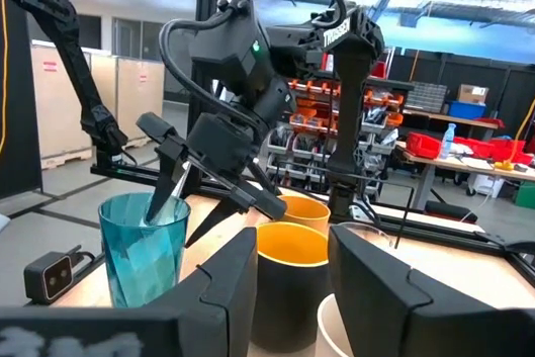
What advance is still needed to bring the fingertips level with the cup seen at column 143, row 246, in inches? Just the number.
6.2
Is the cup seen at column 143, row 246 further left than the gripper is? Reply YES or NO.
YES
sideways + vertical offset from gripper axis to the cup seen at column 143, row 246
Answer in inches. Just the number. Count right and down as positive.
-4.6, 3.9
